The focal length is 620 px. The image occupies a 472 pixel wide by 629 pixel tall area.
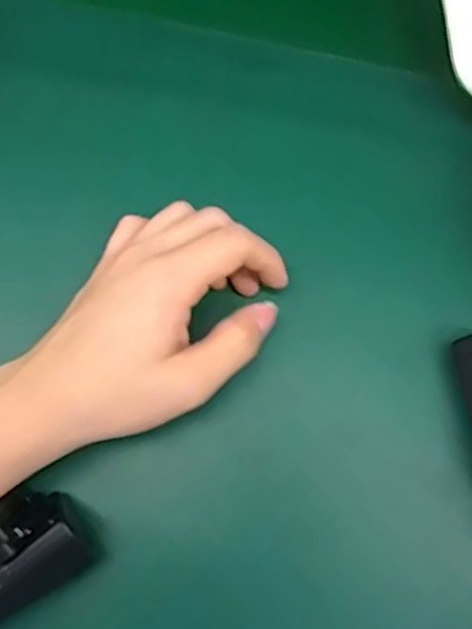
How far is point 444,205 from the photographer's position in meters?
0.326

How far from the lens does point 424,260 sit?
1.084 ft

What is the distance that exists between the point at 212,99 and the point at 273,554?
0.843ft

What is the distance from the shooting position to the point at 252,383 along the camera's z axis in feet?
1.145

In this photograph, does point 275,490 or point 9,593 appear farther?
point 275,490

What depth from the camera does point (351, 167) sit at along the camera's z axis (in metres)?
0.344

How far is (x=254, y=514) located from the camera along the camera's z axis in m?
0.334

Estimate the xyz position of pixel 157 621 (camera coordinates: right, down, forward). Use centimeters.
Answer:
(-3.9, 15.1, 32.0)

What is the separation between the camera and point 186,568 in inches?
12.95

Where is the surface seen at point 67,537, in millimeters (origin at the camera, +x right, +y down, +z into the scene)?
(-70, 93, 270)

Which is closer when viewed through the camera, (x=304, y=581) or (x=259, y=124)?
(x=304, y=581)

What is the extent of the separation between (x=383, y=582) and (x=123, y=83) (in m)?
0.310

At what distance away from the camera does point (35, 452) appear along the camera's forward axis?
0.856 ft

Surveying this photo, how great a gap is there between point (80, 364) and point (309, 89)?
204 mm

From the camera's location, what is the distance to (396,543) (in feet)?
1.017

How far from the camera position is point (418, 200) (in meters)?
0.332

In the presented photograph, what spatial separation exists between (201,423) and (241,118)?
178mm

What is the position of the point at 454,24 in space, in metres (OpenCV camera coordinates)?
(0.115, -0.153, 0.315)

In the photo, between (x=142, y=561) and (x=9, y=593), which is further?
(x=142, y=561)

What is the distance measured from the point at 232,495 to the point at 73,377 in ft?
0.402

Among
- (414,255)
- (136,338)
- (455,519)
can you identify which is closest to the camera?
(136,338)

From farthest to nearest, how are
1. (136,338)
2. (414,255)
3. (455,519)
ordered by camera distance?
(414,255)
(455,519)
(136,338)

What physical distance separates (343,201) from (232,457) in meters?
0.155
